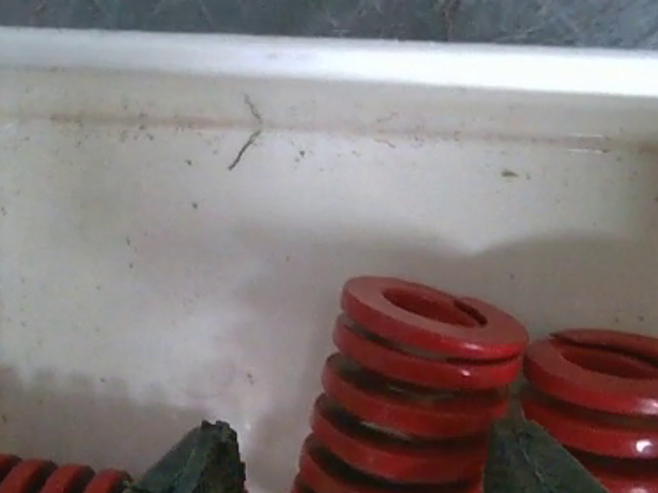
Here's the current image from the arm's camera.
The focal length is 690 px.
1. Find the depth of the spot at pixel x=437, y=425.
9.9 centimeters
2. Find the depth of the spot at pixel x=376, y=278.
12.4 centimeters
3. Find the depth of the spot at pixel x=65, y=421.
14.0 centimeters
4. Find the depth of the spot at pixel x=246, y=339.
13.2 centimeters
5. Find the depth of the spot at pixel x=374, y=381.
10.5 centimeters
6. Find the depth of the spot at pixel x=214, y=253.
13.0 centimeters
